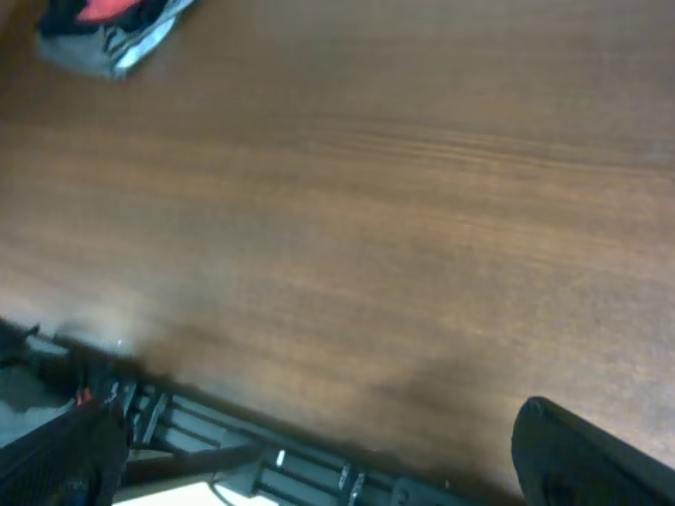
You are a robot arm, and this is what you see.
In this image, the depth of the point at <75, 257> is roughly 625 mm.
How much farther the point at <6, 214> is than the point at <407, 152> from the camera: 181 mm.
Of the point at <24, 189> and the point at <310, 159>, the camera is farther from the point at <24, 189>.
